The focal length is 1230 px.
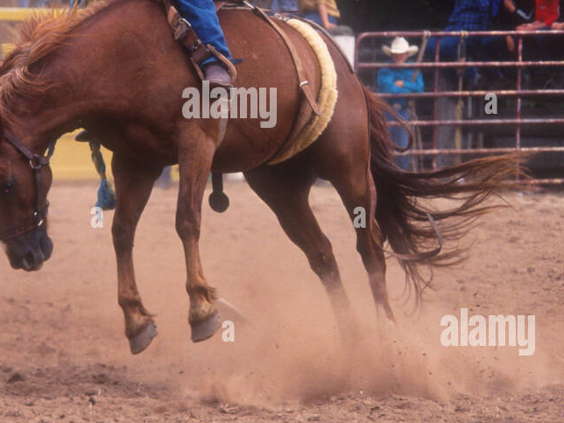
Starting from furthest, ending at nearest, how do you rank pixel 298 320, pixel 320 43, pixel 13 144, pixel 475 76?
pixel 475 76, pixel 298 320, pixel 320 43, pixel 13 144

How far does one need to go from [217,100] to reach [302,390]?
4.96ft

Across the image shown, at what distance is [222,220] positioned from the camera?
9983mm

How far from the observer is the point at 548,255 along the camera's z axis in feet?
27.2

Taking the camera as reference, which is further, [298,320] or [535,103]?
[535,103]

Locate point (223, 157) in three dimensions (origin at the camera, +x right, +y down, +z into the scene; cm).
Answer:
(-25, -24, 536)

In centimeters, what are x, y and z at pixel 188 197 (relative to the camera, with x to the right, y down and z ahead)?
(-38, -6, 506)

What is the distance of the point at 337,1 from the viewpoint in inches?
481

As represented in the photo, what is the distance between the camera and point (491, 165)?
6361 millimetres

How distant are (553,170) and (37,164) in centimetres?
701

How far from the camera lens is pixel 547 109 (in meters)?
11.3

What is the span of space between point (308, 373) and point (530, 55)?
584 centimetres

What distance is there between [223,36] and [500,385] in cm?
213

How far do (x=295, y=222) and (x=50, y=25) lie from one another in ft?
5.73

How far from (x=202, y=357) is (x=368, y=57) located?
222 inches

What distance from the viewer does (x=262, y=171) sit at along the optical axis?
6.17m

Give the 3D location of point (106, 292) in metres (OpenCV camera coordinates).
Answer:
(-1.19, 0.55, 8.34)

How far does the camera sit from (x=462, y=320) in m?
7.04

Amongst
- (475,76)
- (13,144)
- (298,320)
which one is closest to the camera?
(13,144)

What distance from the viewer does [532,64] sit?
34.4 ft

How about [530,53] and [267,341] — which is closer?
[267,341]

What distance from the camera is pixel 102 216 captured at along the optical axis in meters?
10.3

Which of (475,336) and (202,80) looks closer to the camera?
(202,80)
